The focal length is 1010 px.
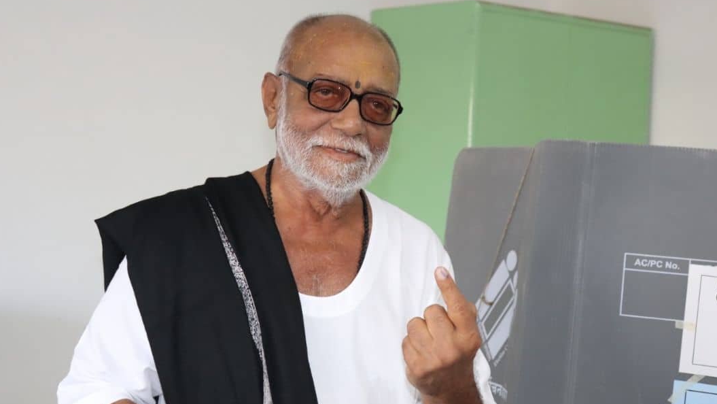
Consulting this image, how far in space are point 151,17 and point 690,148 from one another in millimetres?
2255

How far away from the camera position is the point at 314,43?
169 cm

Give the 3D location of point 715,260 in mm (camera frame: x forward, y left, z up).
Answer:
(1794, -635, -103)

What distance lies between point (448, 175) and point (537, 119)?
46 centimetres

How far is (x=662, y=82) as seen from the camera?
441 centimetres

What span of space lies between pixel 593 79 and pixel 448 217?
194 cm

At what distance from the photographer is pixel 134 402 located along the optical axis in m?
1.48

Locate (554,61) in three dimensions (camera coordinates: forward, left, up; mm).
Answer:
(4024, -782, 561)

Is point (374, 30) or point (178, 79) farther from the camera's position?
point (178, 79)

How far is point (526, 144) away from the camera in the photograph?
3938 millimetres

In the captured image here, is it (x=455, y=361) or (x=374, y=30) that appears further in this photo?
(x=374, y=30)

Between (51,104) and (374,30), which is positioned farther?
(51,104)

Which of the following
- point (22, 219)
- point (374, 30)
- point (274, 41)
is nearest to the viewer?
point (374, 30)

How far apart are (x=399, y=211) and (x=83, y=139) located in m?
1.89

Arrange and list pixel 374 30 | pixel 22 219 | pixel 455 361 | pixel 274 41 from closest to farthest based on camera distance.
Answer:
pixel 455 361, pixel 374 30, pixel 22 219, pixel 274 41

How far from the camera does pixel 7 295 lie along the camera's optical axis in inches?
127

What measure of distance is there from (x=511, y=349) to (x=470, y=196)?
0.49 meters

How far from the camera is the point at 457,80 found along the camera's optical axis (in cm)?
381

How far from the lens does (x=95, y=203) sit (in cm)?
344

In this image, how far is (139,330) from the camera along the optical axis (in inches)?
58.7

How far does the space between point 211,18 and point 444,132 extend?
3.20 ft

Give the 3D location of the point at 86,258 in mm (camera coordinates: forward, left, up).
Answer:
(3431, 929, -194)

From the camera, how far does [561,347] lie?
1837 millimetres
